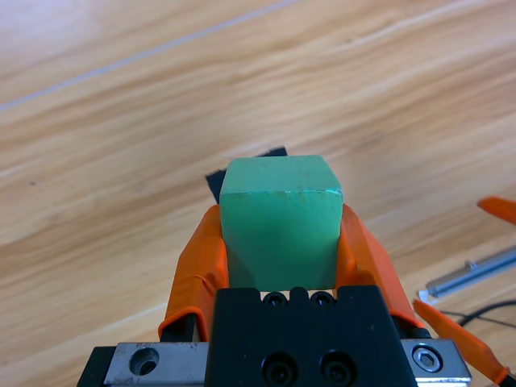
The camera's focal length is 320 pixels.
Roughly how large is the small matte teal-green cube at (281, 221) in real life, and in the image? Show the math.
Actual span ≈ 5.4 cm
Edge pixels: (280, 156), (284, 289)
Span in the image = √((284 − 280)² + (289 − 156)²) = 133 px
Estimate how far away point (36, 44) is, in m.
0.35
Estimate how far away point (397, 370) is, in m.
0.06
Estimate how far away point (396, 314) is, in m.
0.08
